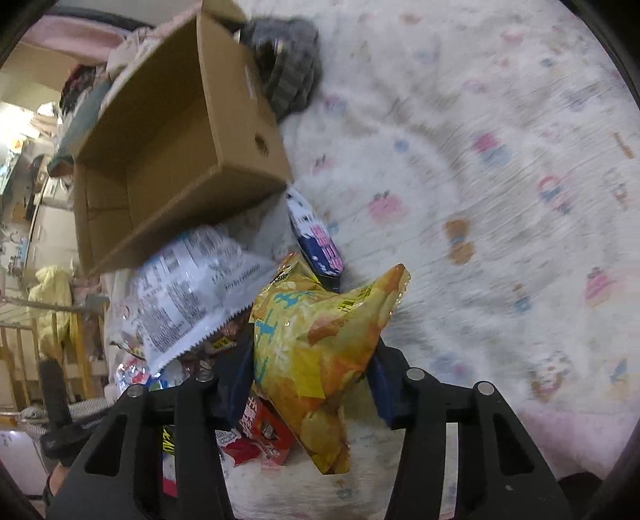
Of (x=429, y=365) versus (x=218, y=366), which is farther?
(x=429, y=365)

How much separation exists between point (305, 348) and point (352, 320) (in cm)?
2.0

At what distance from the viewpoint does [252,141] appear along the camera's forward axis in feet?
0.529

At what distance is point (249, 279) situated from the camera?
0.542 feet

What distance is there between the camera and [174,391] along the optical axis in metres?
0.070

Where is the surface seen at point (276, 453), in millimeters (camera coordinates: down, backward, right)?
(124, -127, -22)

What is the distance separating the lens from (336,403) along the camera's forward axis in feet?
0.278

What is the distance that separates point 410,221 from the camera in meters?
0.141

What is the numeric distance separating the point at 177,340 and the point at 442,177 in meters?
0.199

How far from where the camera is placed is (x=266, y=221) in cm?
19.9

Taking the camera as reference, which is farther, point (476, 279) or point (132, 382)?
point (132, 382)

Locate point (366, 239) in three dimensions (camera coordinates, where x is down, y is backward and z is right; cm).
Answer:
(-1.7, -15.1, 3.5)

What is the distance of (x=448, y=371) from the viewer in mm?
113

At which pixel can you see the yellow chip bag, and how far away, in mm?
(320, 340), 88 mm

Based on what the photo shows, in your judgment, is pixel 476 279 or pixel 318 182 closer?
pixel 476 279

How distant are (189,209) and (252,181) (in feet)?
0.163

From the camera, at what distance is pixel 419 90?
0.472 feet
